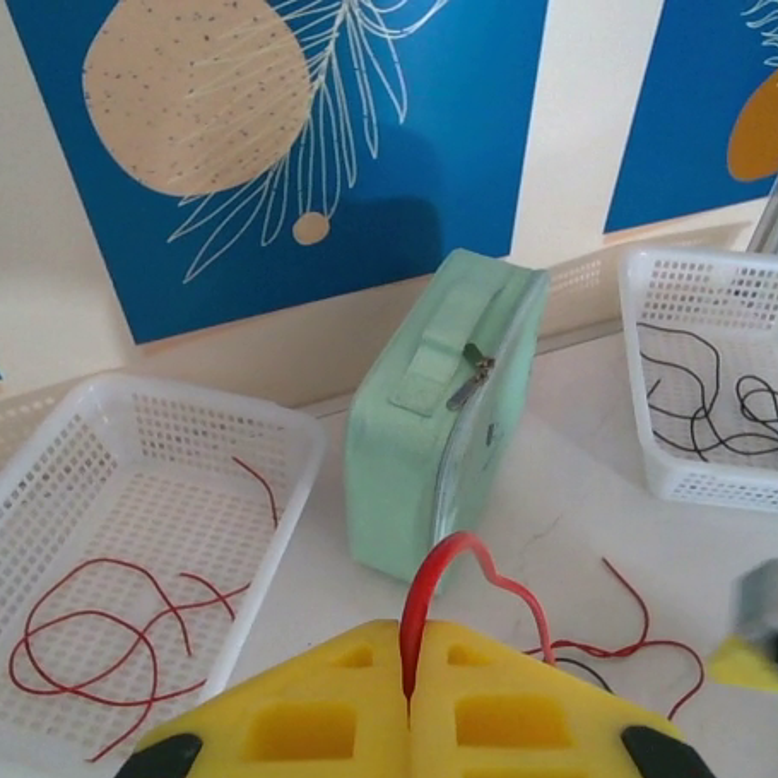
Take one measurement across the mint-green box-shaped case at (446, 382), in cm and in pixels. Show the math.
True size ≈ 29.0 cm
Endpoints: (372, 567), (496, 261)
Size in pixels = √((496 - 372)² + (567 - 261)²) = 330 px
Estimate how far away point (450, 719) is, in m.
0.067
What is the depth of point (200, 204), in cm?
58.5
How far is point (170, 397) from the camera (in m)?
0.656
